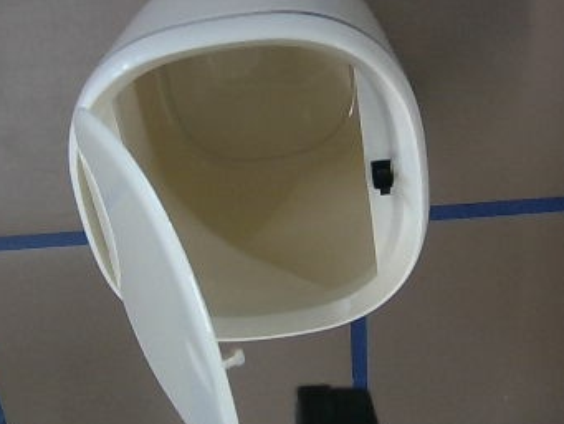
Depth estimate for pixel <561, 328>, please. (in cm) Answer: Approx. 48.3cm.
Which of the two, pixel <265, 249> or pixel <409, 166>, is further from the camera? Answer: Pixel <265, 249>.
How far does pixel <252, 257> sit from pixel <409, 166>? (in cm) Answer: Approx. 11.0cm.
How much distance separates the camera from pixel <191, 315>? (in cm) Answer: Approx. 21.5cm.
What is the distance between the camera and pixel <485, 98>? (in cm) Answer: Approx. 40.3cm.
How far apart, point to point, are pixel <191, 315> and pixel <265, 249>? (in cm) Answer: Approx. 15.2cm.
How far is pixel <490, 346> from me, looking through this camera? (in cm) Answer: Approx. 49.0cm.
